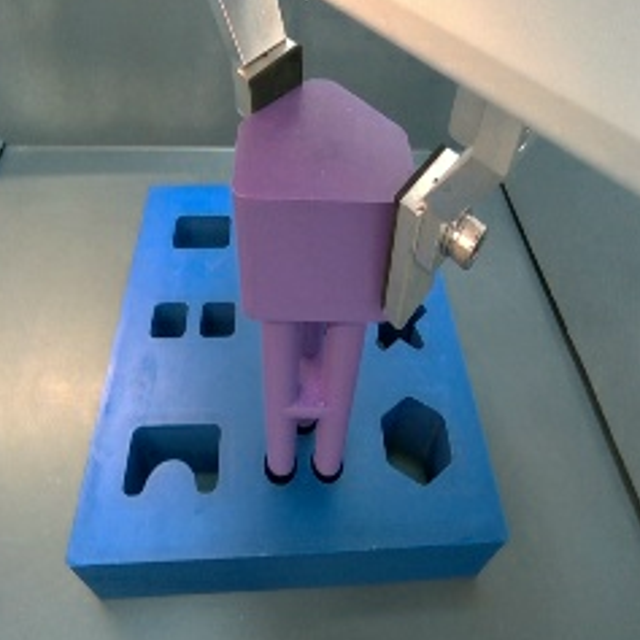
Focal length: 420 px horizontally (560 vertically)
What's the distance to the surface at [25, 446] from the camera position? Approx. 28.1cm
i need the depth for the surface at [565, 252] Approx. 37.3cm
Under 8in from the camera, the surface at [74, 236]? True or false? False
